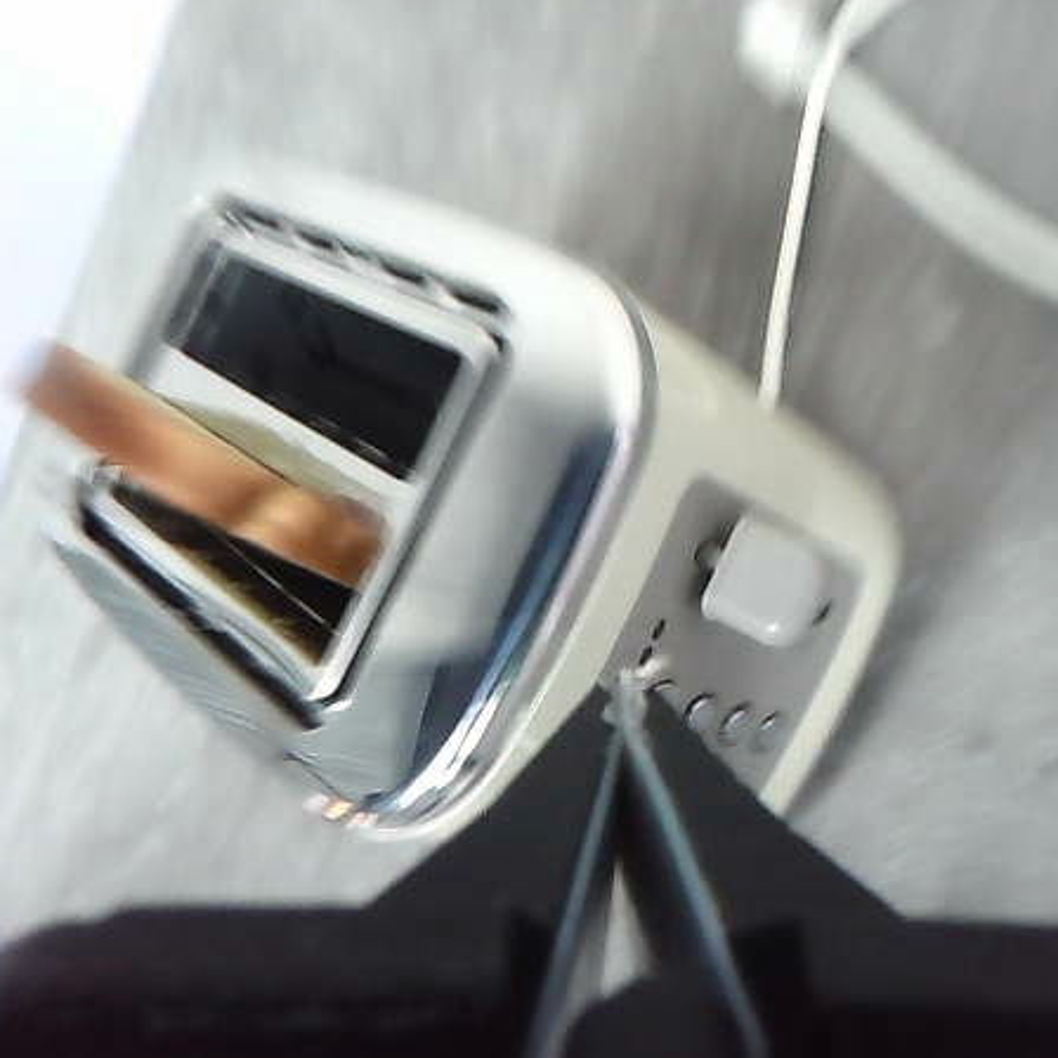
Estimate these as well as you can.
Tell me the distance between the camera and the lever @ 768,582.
0.250 m
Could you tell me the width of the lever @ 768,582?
0.029 m
